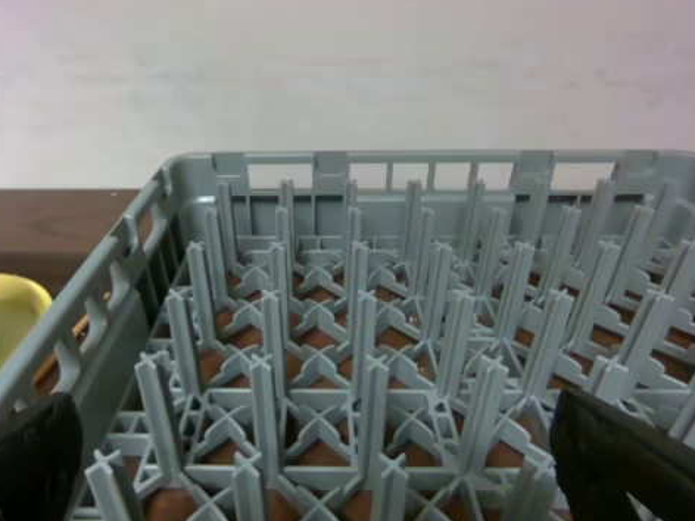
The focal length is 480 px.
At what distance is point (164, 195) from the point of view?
0.389m

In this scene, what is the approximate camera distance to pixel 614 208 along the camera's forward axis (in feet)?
1.554

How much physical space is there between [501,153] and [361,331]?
256 millimetres

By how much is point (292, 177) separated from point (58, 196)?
300 millimetres

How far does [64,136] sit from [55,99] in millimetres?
45

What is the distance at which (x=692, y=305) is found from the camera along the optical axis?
15.87 inches

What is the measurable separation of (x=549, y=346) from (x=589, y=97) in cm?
38.3

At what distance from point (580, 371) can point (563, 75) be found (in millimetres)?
354

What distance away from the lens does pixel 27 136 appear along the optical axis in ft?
1.833

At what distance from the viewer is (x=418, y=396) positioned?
30.2 centimetres

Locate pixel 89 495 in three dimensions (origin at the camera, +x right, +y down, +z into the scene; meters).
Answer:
(-0.136, 0.124, 0.239)

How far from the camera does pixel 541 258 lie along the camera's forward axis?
1.496ft

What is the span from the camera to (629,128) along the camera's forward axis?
0.568 metres

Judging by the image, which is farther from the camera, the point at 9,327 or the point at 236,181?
the point at 236,181

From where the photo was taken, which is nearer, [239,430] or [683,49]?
[239,430]

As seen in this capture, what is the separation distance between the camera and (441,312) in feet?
1.121

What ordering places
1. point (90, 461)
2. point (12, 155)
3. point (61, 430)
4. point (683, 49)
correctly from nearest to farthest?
point (61, 430) < point (90, 461) < point (683, 49) < point (12, 155)

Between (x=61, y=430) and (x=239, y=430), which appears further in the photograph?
(x=239, y=430)

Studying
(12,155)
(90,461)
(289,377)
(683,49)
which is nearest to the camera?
(90,461)

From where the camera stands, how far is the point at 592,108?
1.822ft

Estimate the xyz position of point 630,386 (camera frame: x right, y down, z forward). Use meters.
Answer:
(0.168, 0.075, 0.299)

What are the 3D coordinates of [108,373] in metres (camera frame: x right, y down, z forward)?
(-0.141, 0.067, 0.270)

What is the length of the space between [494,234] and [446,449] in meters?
0.178
